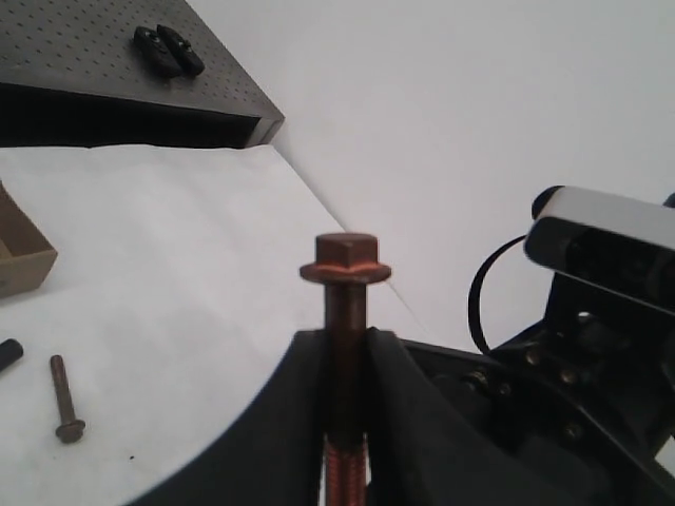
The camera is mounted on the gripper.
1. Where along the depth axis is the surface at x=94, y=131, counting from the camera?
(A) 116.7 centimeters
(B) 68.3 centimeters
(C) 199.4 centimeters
(B) 68.3 centimeters
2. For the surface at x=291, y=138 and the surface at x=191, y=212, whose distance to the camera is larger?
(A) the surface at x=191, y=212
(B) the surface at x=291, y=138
(B) the surface at x=291, y=138
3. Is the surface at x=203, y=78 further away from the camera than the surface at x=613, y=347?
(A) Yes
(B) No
(A) Yes
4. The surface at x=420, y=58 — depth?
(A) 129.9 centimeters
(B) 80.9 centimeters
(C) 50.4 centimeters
(B) 80.9 centimeters
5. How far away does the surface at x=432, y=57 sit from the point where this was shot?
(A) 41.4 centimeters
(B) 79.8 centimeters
(B) 79.8 centimeters
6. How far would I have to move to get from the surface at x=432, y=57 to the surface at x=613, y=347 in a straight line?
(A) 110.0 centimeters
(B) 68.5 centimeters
(B) 68.5 centimeters
